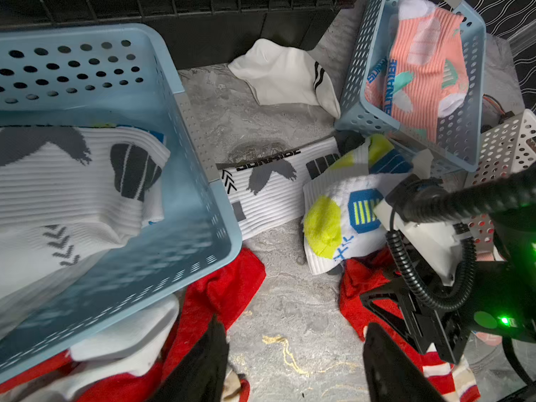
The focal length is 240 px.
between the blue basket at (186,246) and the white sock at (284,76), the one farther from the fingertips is the white sock.
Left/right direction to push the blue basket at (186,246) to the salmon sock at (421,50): right.
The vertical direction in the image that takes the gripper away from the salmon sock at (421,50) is down.
